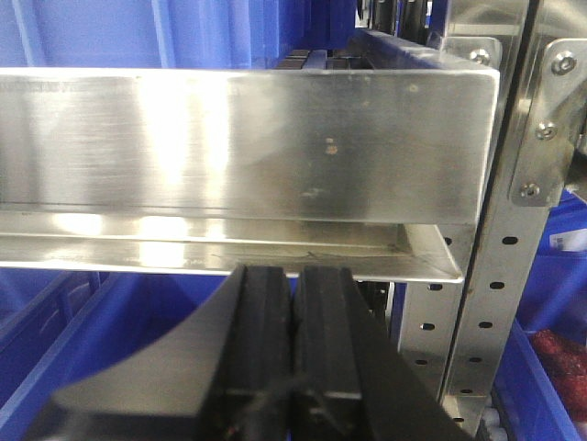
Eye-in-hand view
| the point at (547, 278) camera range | 84.9 cm. |
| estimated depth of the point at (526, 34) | 29.9 cm. |
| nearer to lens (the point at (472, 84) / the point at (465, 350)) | The point at (472, 84). |
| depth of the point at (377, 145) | 20.0 cm. |
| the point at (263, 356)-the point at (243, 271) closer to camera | The point at (263, 356). |
